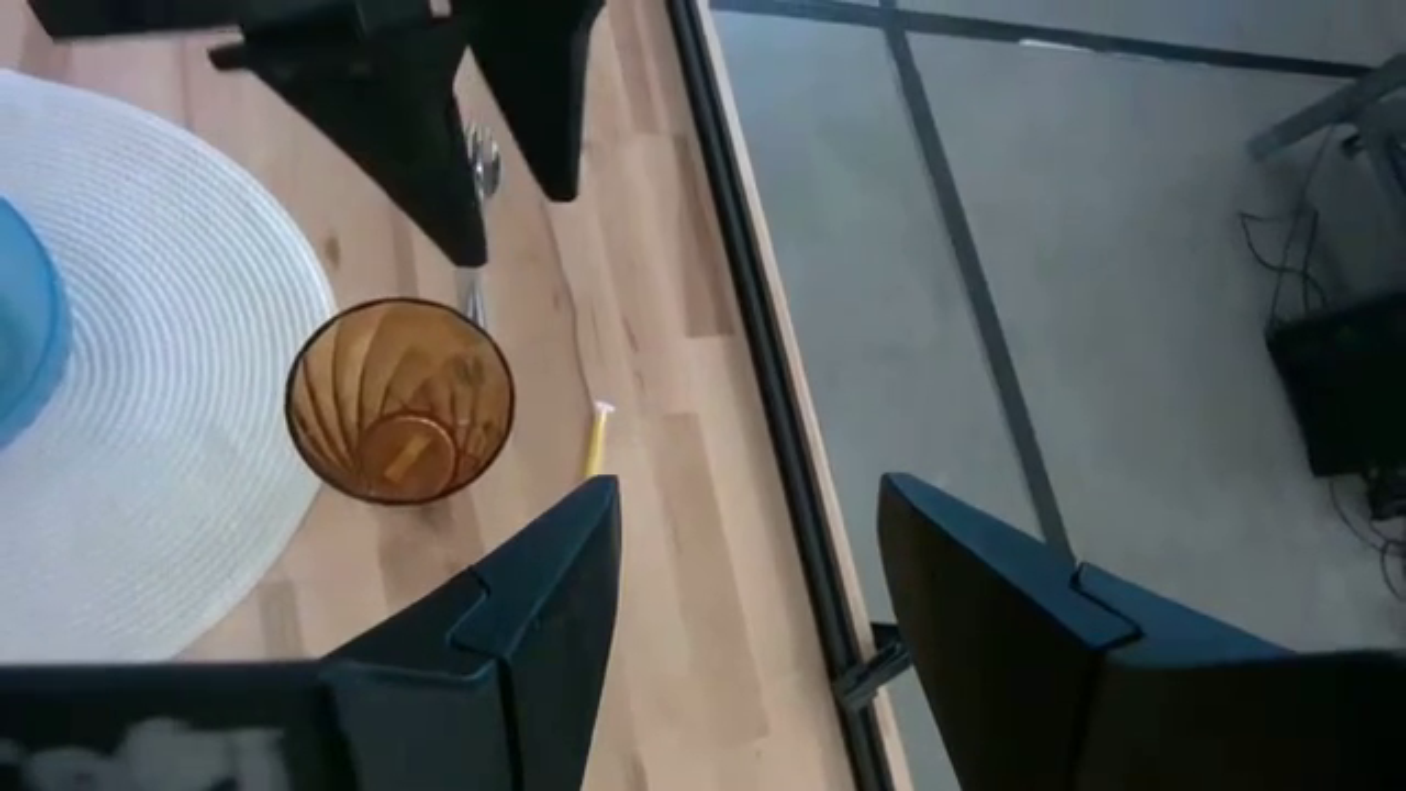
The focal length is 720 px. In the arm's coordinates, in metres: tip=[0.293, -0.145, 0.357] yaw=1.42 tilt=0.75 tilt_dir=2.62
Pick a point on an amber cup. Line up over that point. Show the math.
Amber cup: pixel (398, 405)
Where the gripper would land: (522, 604)
Gap right in the picture ≈ -0.084 m
Gap up in the picture ≈ 0.111 m
Picture right, in the arm's axes = (cos(yaw), sin(yaw)) = (cos(1.42), sin(1.42)) = (0.150, 0.989)
Picture up, in the arm's axes = (-sin(yaw), cos(yaw)) = (-0.989, 0.150)
Move = gap right * picture right + gap up * picture up = -0.084 * (0.150, 0.989) + 0.111 * (-0.989, 0.150) = (-0.122, -0.066) m
New position = tip + move = (0.293, -0.145) + (-0.122, -0.066) = (0.171, -0.211) m
Distance to move = sqrt((-0.122)^2 + (-0.066)^2) = 0.139 m
Lined up before the move (within 0.02 m)? 0.139 >= 0.02, so no
